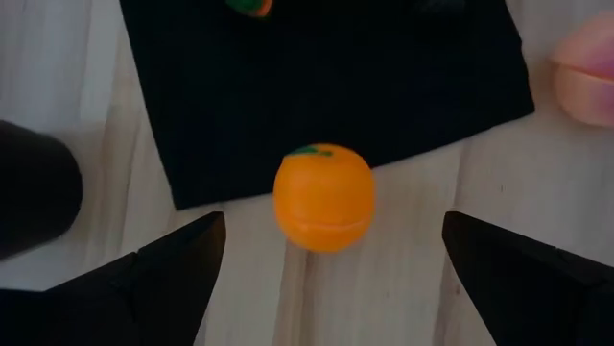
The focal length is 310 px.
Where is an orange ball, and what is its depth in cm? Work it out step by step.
Pixel: (324, 183)
Edges: (324, 144), (324, 251)
Apparent size = 251 - 144 = 107 px
Real size ≈ 5.2 cm
Depth = focal length * real size / apparent size = 310 * 5.2 / 107 = 15.1 cm
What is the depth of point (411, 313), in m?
0.180
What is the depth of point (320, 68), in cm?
18.4
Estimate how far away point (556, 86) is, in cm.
15.4
